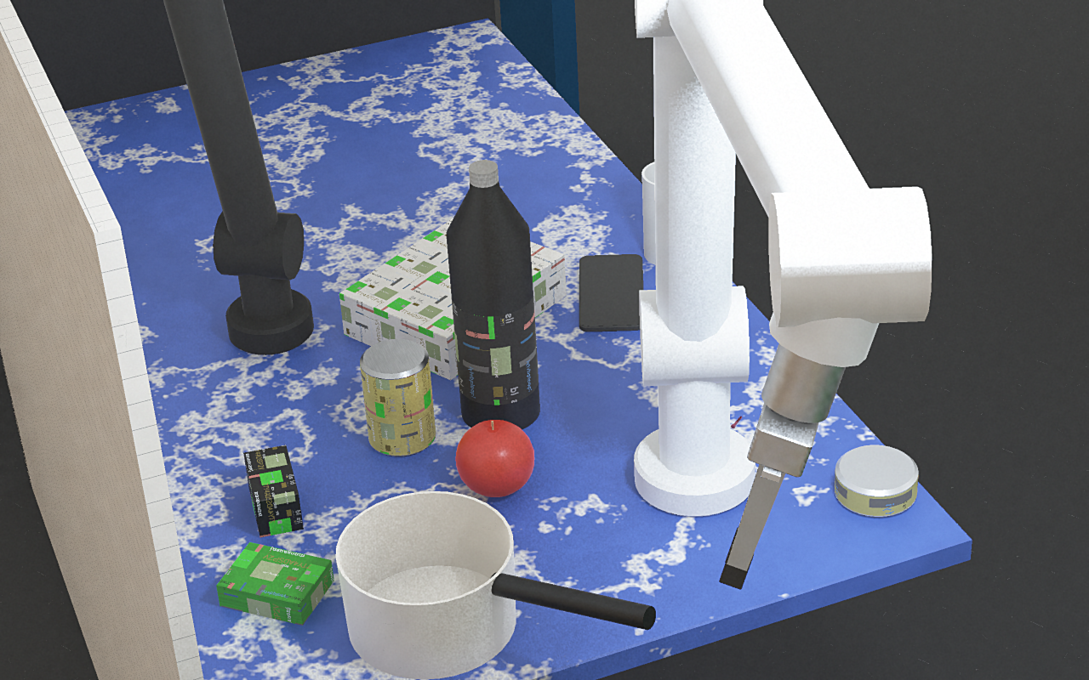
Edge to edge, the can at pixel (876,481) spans 8 cm.
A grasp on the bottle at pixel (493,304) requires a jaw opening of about 9 cm.
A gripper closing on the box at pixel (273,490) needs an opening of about 5 cm.
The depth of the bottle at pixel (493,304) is 225 cm.
